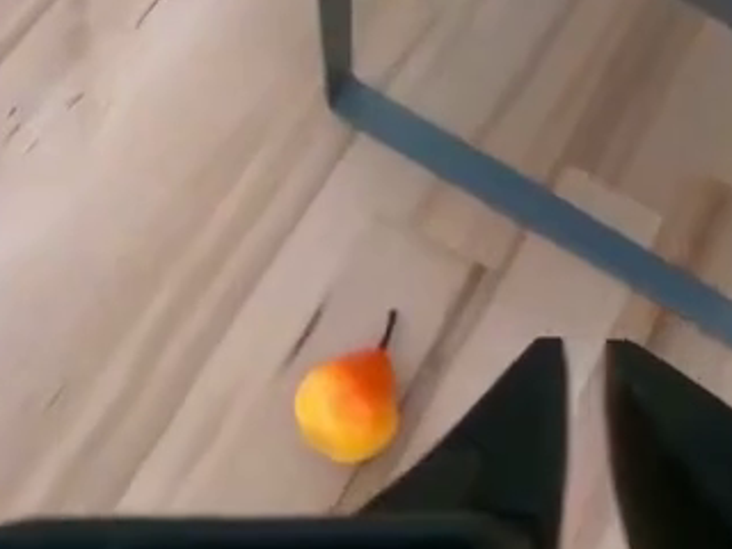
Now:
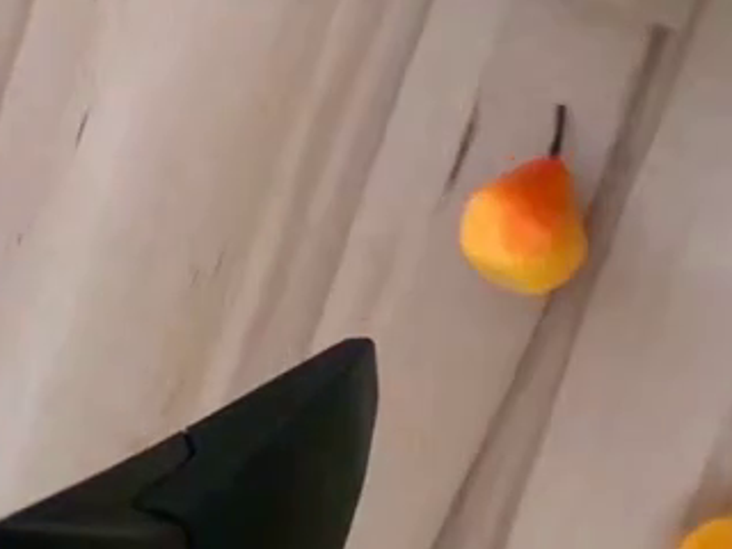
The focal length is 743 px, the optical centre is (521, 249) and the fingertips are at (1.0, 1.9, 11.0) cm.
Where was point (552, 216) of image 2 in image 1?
[375, 397]
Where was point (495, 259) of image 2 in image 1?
[322, 427]
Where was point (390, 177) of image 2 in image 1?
[240, 343]
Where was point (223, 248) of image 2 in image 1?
[64, 383]
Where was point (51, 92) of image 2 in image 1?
out of view
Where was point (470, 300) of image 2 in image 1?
[287, 461]
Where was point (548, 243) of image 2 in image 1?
[369, 420]
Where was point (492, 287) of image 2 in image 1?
[313, 451]
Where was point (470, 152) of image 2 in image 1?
[312, 334]
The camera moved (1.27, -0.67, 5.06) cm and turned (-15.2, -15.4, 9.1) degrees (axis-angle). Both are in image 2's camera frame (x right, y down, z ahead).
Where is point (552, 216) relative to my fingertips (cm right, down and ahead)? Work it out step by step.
Match in image 1: (375, 397)
Lens distortion: small
Without the rotation = (375, 397) rotated by (15.2, 15.4, -9.1) degrees = (587, 202)
Shift in x = 587 - 552 = 35 px
Pixels from centre = 587 - 521 = 66 px
Depth = (focal length * move right - pixels from centre * move ahead) / shift = (743 * 1.27 - 66 * 5.06) / 35 = (943.61 - 333.96) / 35 = 609.65 / 35 = 17.4 cm
Right of the camera = (x - centre x) * depth / focal length = (552 - 521) * 17.4 / 743 = 0.7 cm
Down from the camera = (y - centre y) * depth / focal length = (216 - 249) * 17.4 / 743 = -0.8 cm
From the fingertips = (right, down, depth) - fingertips = (0.7, -0.8, 17.4) - (1.0, 1.9, 11.0) = (-0.3, -2.7, 6.4) cm
Between the fingers? no
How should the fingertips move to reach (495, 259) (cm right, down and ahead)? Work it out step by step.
Match in image 1: (322, 427)
Lens distortion: small
Without the rotation = (322, 427) rotated by (15.2, 15.4, -9.1) degrees = (543, 236)
Shift in x = 543 - 495 = 48 px
Pixels from centre = 543 - 521 = 22 px
Depth = (focal length * move right - pixels from centre * move ahead) / shift = (743 * 1.27 - 22 * 5.06) / 48 = (943.61 - 111.32) / 48 = 832.29 / 48 = 17.3 cm
Right of the camera = (x - centre x) * depth / focal length = (495 - 521) * 17.3 / 743 = -0.6 cm
Down from the camera = (y - centre y) * depth / focal length = (259 - 249) * 17.3 / 743 = 0.2 cm
From the fingertips = (right, down, depth) - fingertips = (-0.6, 0.2, 17.3) - (1.0, 1.9, 11.0) = (-1.6, -1.7, 6.3) cm
Between the fingers? no
